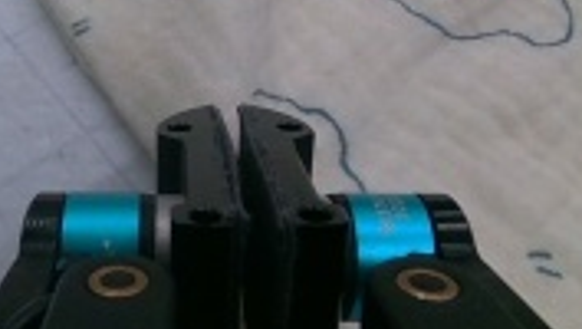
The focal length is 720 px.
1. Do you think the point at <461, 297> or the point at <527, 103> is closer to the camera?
the point at <461, 297>
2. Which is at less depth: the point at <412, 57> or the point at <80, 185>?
the point at <80, 185>
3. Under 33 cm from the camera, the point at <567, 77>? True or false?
true
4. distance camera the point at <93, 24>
12.8 cm
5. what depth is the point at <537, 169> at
14.0 cm
